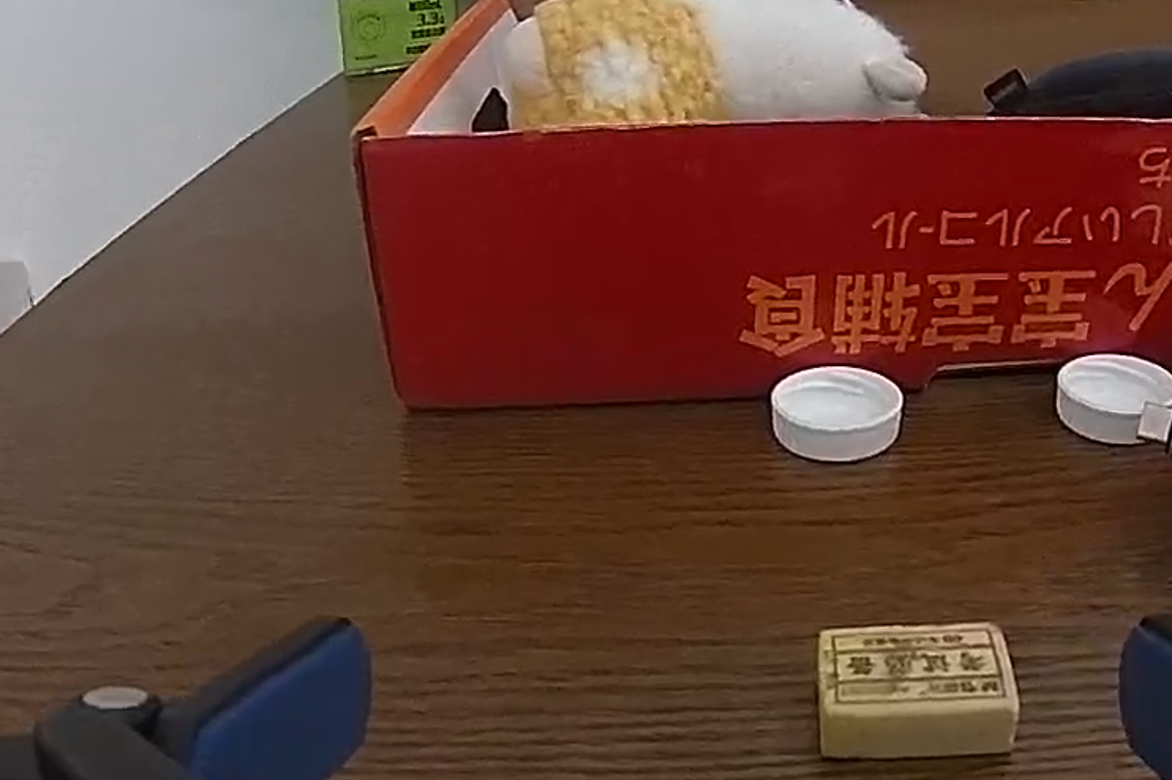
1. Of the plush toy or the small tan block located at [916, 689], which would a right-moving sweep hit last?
The small tan block.
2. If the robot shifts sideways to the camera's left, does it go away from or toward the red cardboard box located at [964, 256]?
Away from.
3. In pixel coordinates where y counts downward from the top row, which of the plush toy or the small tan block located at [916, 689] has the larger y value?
The small tan block.
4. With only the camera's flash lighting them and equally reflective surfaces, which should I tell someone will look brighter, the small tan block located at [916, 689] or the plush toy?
The small tan block.
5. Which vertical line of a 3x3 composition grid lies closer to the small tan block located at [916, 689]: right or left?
Right.
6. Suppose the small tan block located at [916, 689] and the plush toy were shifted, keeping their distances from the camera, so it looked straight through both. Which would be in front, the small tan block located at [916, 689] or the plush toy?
The small tan block.
